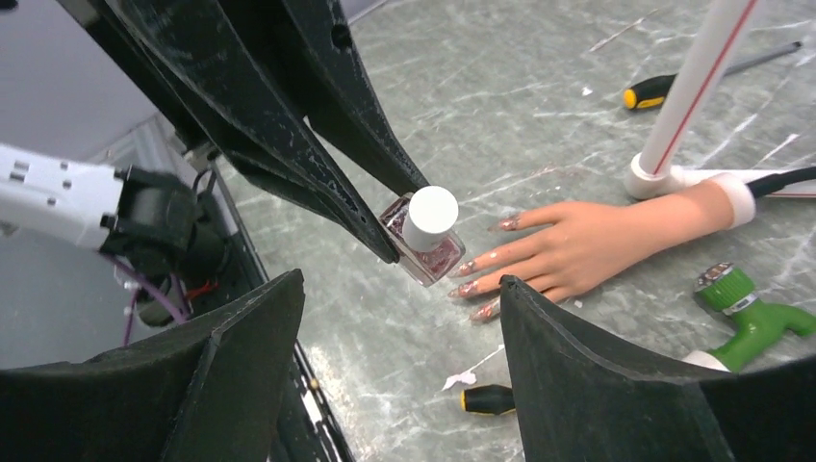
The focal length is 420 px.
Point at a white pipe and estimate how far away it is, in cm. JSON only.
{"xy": [726, 26], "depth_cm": 23.8}
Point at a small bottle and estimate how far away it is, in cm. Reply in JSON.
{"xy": [418, 220], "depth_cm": 12.9}
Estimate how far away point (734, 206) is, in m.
0.348
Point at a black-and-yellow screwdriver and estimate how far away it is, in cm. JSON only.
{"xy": [644, 95], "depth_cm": 44.8}
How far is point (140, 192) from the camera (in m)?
0.379
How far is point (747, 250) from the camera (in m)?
0.385
